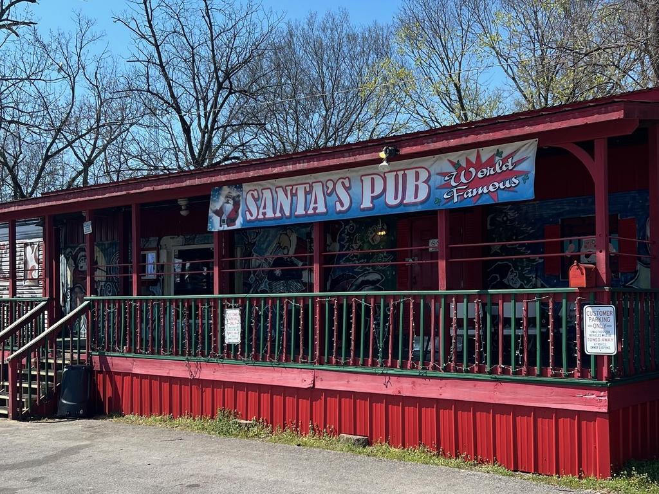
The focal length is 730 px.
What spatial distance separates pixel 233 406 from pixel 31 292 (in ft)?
27.8

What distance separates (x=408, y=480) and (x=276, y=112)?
21.8 m

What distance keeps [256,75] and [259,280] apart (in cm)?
1695

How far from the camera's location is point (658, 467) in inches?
267

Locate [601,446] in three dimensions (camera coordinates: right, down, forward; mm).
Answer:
(2469, 1808, 6598)

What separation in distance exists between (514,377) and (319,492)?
219 centimetres

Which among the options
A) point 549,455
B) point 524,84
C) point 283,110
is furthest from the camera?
point 283,110

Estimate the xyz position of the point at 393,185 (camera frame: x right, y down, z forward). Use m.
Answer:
(0.74, -0.71, 8.36)

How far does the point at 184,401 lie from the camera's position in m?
10.2

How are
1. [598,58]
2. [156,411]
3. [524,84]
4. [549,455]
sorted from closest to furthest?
[549,455] → [156,411] → [598,58] → [524,84]

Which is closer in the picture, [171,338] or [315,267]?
[315,267]

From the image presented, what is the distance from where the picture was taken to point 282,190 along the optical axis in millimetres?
9422

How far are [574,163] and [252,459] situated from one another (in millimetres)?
5307

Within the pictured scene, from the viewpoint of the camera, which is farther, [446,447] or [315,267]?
[315,267]

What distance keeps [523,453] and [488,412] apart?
52 centimetres

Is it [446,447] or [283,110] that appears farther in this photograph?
[283,110]

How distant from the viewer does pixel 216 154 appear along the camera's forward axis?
91.5 feet

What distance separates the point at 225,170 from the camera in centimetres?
983

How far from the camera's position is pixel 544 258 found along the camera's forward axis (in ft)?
31.1

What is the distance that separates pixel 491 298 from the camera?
7.39 meters

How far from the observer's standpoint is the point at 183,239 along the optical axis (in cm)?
1370

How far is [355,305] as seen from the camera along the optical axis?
851 centimetres

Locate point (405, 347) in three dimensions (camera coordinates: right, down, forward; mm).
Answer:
(1069, 1403, 10188)
